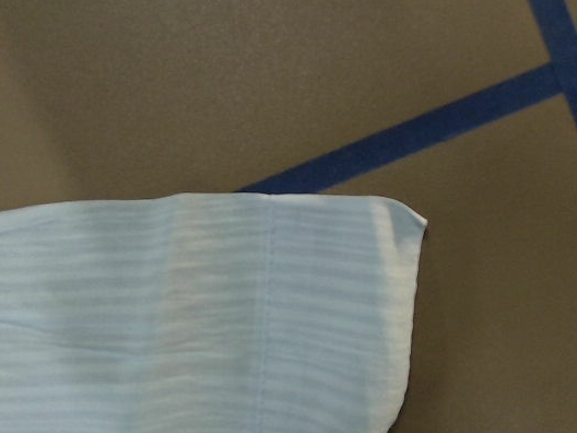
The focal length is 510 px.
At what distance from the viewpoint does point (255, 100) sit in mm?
157

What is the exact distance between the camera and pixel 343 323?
15.1 centimetres

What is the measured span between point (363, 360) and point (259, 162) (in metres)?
0.07

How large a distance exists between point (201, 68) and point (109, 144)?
0.123ft

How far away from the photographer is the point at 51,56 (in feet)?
0.52

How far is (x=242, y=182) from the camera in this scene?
157 mm

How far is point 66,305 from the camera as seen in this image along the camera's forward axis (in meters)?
0.16

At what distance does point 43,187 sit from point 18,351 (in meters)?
0.05

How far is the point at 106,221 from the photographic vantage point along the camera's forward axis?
0.522ft

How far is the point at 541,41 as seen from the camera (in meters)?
0.15

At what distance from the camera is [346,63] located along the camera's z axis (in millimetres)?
155

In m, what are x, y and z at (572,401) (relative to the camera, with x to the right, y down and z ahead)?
(0.088, 0.058, 0.155)

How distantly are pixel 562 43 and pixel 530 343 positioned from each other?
92 millimetres

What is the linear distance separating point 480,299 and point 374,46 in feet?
0.28

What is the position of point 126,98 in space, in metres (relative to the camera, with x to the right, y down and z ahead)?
(-0.051, -0.037, 0.159)

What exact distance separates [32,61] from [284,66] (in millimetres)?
79

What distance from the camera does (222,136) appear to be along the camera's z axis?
0.517ft

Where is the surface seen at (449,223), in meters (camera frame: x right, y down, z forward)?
(0.050, 0.002, 0.155)
